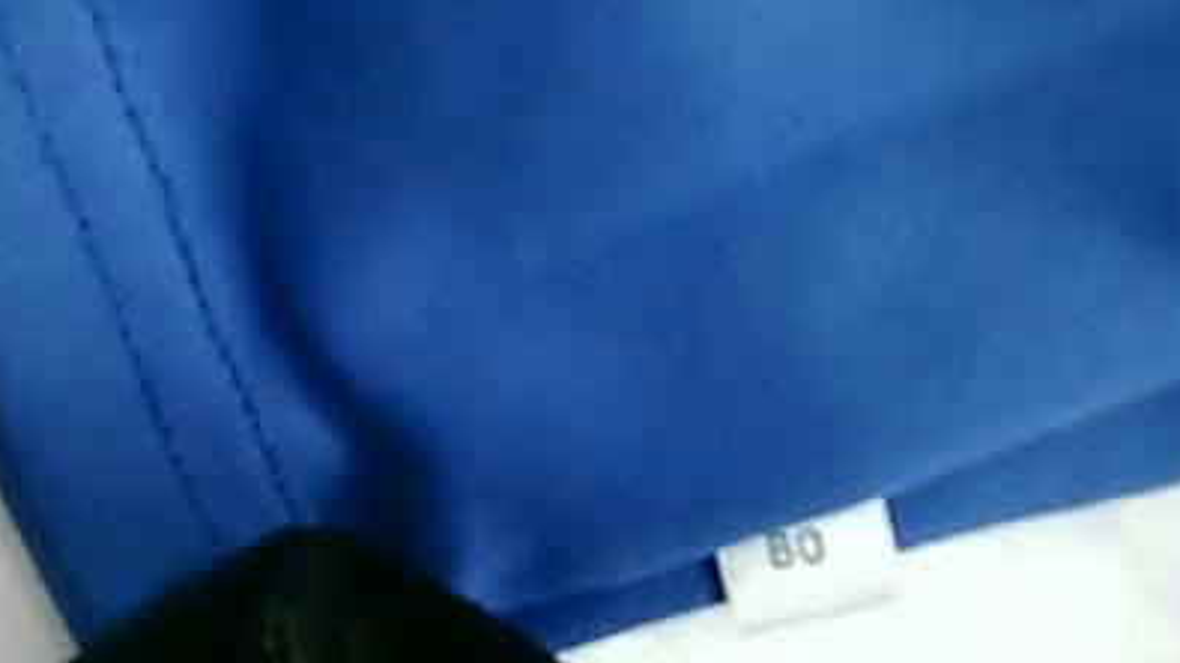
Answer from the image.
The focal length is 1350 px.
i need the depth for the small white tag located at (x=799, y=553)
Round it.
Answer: 12cm
